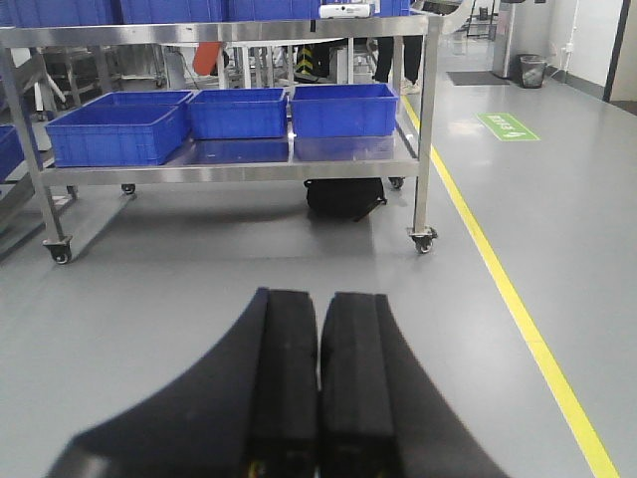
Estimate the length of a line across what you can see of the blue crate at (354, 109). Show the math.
Physical size ≈ 42.2 cm
Opposite edges: (293, 111), (395, 109)
Size in the image = √((395 − 293)² + (111 − 109)²) = 102 px
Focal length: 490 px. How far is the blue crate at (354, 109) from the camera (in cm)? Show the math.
Depth = focal length × physical size / size in the image = 490 × 42.2 / 102 = 202.7 cm
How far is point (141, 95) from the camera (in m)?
2.26
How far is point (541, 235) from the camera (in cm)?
205.0
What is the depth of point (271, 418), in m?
0.08
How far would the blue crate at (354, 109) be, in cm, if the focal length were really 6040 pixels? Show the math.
Depth = focal length × physical size / size in the image = 6040 × 42.2 / 102 = 2498.9 cm
